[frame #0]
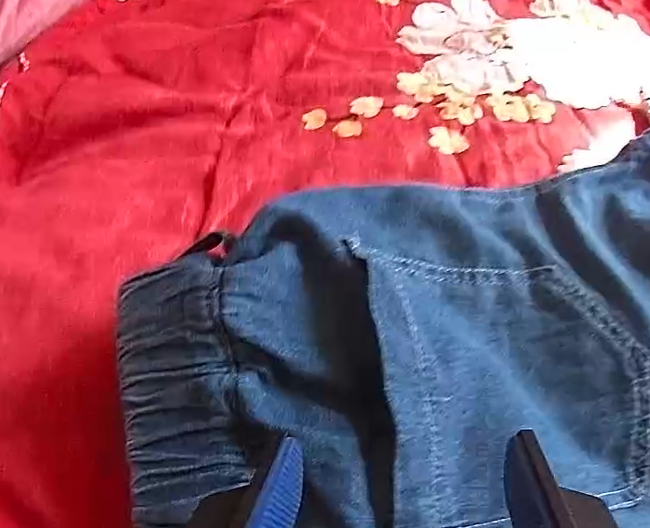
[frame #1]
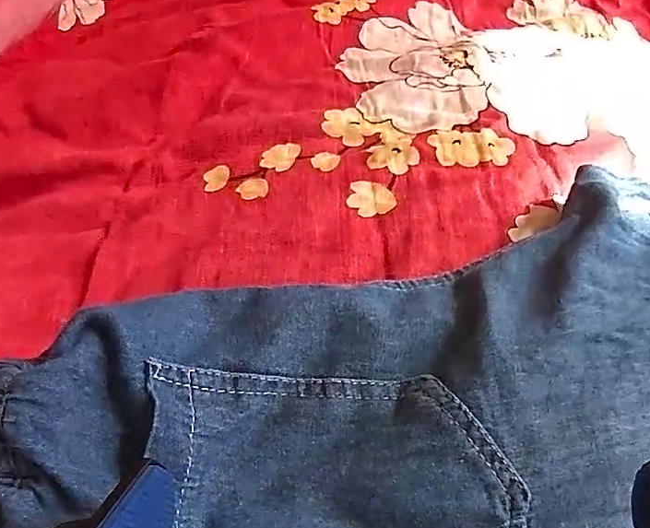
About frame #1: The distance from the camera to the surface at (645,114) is 31.1 centimetres.
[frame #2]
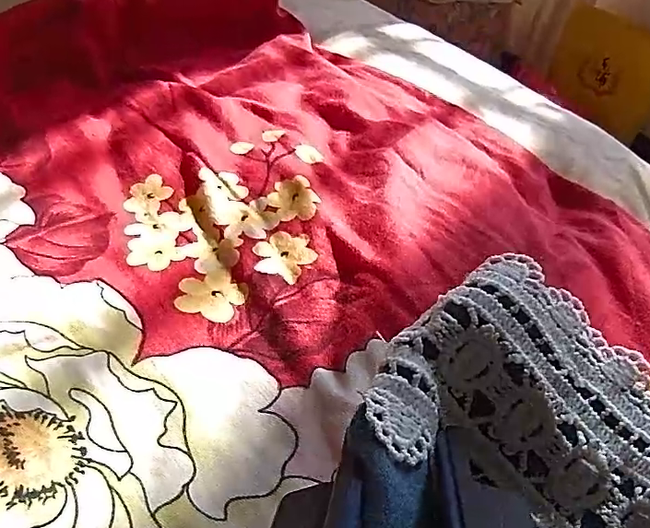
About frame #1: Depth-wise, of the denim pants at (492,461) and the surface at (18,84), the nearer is the denim pants at (492,461).
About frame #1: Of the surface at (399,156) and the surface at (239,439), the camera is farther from the surface at (399,156).
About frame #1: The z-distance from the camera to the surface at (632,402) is 16.7 centimetres.
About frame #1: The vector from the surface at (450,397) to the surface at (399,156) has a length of 13.7 centimetres.
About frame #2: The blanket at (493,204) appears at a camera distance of 28.1 centimetres.
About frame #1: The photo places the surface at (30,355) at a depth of 20.4 centimetres.
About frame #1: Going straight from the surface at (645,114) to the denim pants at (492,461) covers 26.6 centimetres.
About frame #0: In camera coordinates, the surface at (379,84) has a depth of 34.2 centimetres.
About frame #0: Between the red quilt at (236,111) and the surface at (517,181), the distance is 16.5 centimetres.
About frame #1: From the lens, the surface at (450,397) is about 17.4 centimetres away.
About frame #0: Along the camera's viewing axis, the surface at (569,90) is 34.7 centimetres out.
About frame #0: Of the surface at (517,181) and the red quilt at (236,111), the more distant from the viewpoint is the red quilt at (236,111).
